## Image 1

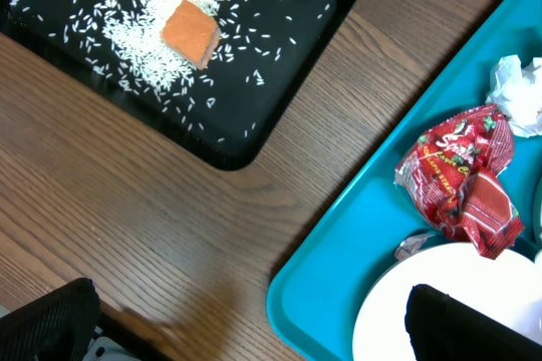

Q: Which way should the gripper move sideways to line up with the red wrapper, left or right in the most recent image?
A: right
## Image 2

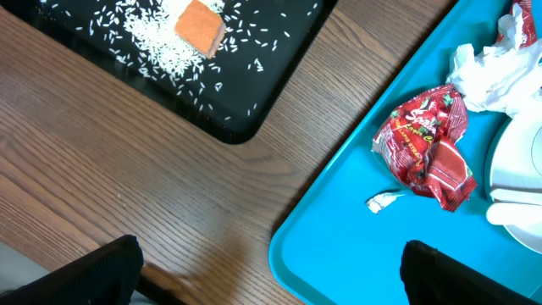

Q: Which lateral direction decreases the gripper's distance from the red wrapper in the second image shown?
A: right
